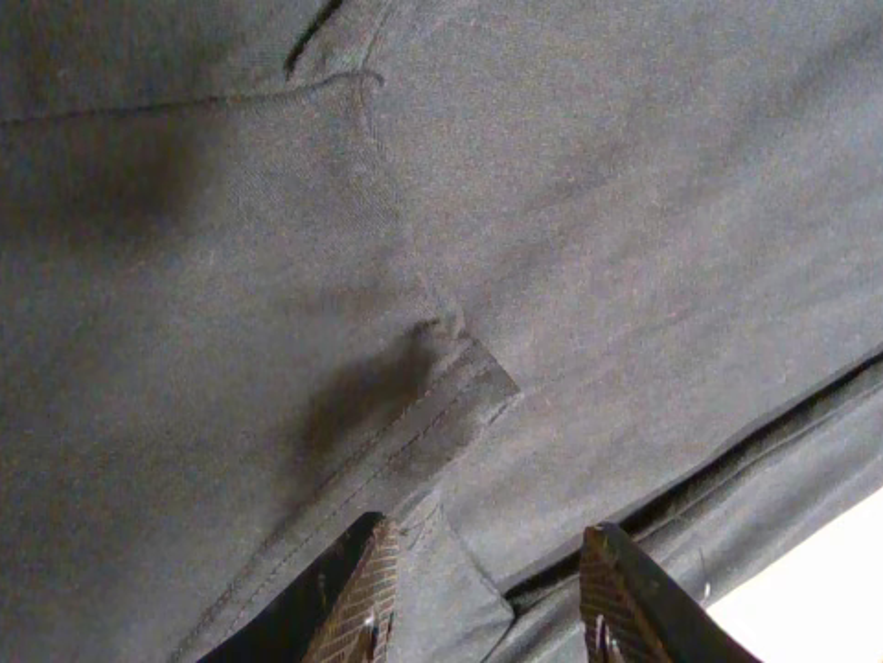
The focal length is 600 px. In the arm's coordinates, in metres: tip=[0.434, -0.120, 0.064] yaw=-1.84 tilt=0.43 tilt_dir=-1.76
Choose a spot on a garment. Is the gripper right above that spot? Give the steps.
Garment: pixel (677, 199)
Where the gripper would land: (375, 360)
Error right in the picture ≈ 0.092 m
Error up in the picture ≈ 0.035 m
Picture right, in the arm's axes = (cos(yaw), sin(yaw)) = (cos(-1.84), sin(-1.84)) = (-0.266, -0.964)
Picture up, in the arm's axes = (-sin(yaw), cos(yaw)) = (0.964, -0.266)
Move = error right × picture right + error up × picture up = 0.092 × (-0.266, -0.964) + 0.035 × (0.964, -0.266) = (0.009, -0.098) m
Goal = tip + move = (0.434, -0.120) + (0.009, -0.098) = (0.443, -0.218) m
Distance to move = √(0.009² + (-0.098)²) = 0.098 m
Lined up (within 0.02 m)? 0.098 ≥ 0.02, so no
